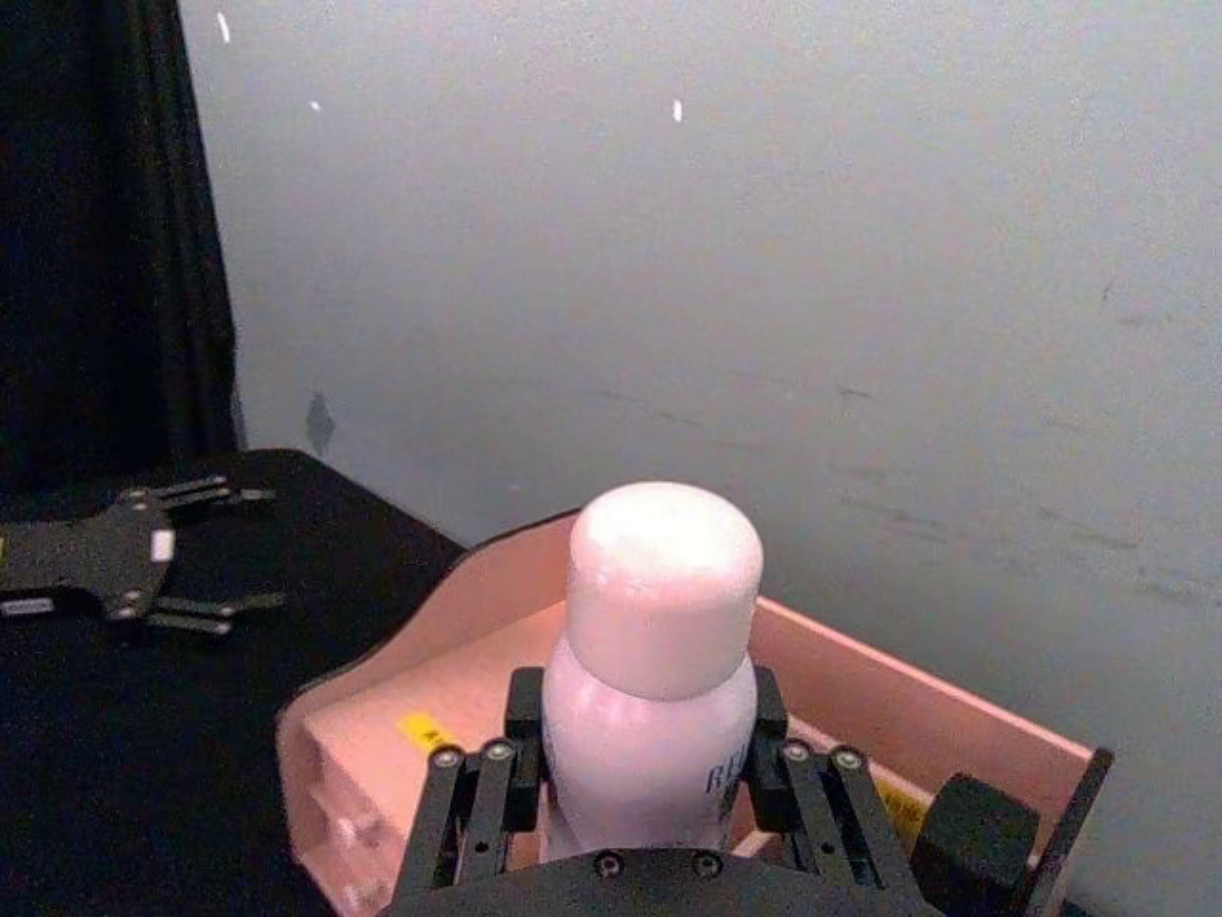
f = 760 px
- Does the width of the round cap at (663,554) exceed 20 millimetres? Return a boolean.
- True
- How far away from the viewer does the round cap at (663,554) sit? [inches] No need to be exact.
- About 5 inches from the camera.
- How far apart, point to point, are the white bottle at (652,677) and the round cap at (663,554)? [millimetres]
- Around 21 millimetres.
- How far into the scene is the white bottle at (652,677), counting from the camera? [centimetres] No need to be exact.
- I'd estimate 12 centimetres.
